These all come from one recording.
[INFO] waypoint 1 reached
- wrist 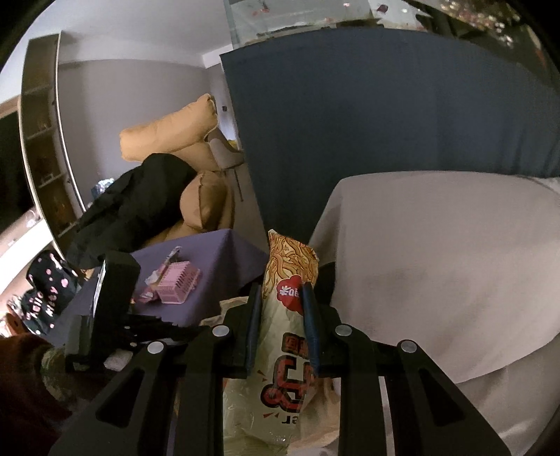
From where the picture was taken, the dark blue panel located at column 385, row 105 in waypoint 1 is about 27.7 cm away.
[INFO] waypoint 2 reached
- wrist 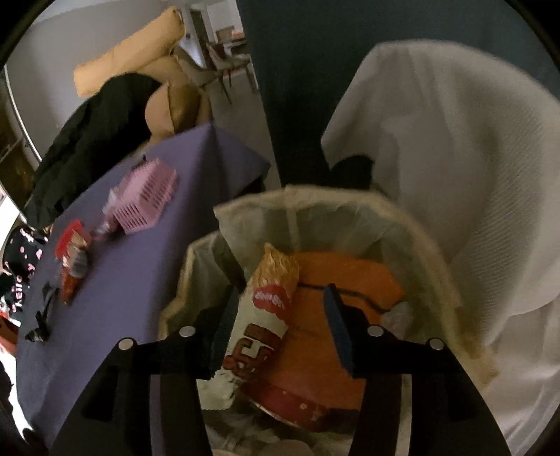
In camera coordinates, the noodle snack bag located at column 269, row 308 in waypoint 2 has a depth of 14.2 cm.
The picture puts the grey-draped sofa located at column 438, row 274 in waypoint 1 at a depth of 12.9 cm.
